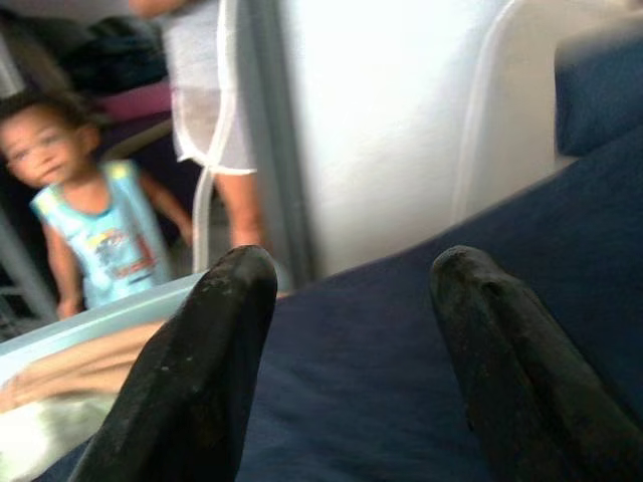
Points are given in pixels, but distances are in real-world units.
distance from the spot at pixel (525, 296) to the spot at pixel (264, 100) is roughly 65 centimetres
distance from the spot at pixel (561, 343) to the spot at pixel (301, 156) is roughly 66 centimetres
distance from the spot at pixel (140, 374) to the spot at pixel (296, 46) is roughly 63 centimetres
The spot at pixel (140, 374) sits 6 centimetres from the camera.
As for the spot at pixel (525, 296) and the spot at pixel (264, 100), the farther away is the spot at pixel (264, 100).
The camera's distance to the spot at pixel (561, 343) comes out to 6 centimetres.
